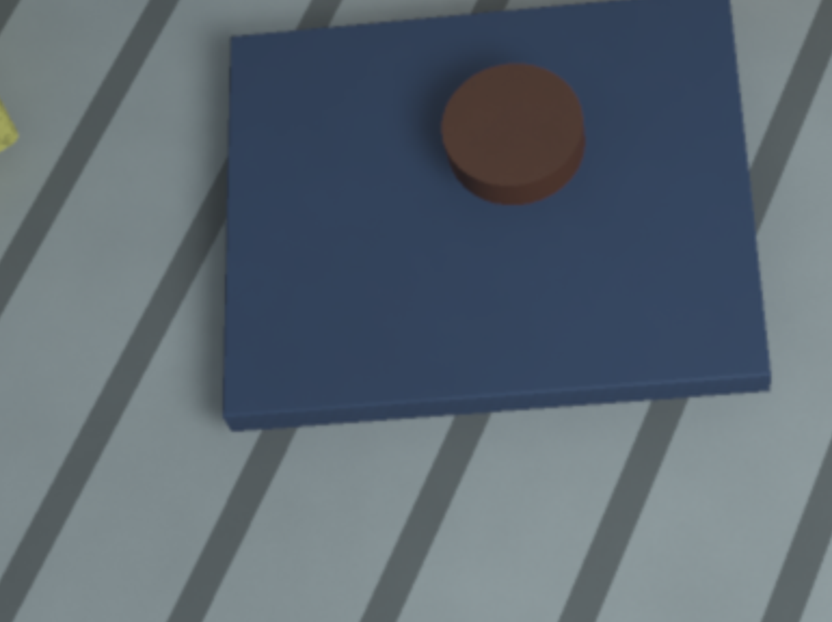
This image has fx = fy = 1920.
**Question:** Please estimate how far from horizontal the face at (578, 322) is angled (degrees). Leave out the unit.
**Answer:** 0

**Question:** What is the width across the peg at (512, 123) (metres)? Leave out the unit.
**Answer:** 0.03

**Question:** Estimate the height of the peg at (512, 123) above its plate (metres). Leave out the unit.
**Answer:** 0.01

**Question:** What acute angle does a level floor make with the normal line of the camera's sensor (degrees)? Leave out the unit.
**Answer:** 63

